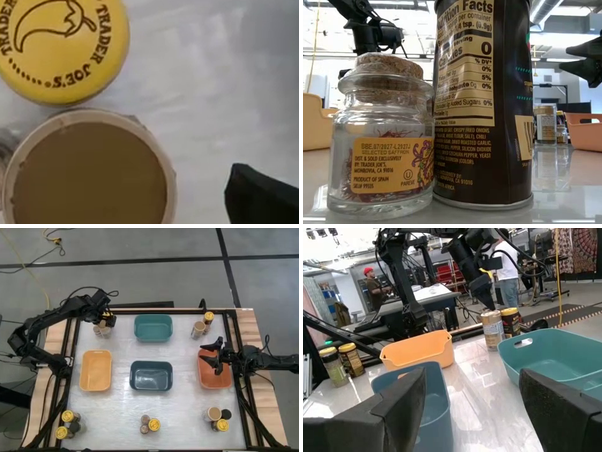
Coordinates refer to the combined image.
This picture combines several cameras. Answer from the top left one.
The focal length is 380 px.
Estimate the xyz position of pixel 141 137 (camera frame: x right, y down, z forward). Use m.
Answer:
(-0.003, 0.009, 0.128)

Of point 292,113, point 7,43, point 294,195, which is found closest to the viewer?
point 294,195

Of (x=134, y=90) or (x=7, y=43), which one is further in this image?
(x=134, y=90)

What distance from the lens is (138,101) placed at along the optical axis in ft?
0.783

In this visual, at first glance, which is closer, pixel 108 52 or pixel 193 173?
pixel 108 52

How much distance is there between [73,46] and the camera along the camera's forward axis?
12.2 cm

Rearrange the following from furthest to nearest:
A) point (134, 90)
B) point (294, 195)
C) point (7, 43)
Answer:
point (134, 90) > point (7, 43) > point (294, 195)

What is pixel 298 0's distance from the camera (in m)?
0.261

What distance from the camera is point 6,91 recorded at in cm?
21.9

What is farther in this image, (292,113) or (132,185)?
(292,113)

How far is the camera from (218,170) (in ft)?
0.826

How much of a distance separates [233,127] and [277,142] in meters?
0.030

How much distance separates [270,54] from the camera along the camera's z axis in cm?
25.8

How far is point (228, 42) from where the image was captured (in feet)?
0.825

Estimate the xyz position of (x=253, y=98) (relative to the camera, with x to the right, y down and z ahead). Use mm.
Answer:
(63, -8, 256)

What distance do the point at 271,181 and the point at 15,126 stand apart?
16.5 centimetres

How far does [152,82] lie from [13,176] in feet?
0.443

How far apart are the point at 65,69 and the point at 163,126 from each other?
0.421 feet

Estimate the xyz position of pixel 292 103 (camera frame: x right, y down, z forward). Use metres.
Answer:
(0.088, -0.005, 0.262)

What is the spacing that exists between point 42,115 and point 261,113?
5.49 inches

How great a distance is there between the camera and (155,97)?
241mm

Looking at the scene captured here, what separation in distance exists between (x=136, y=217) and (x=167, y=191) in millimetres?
14

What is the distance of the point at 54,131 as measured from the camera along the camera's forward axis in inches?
4.85
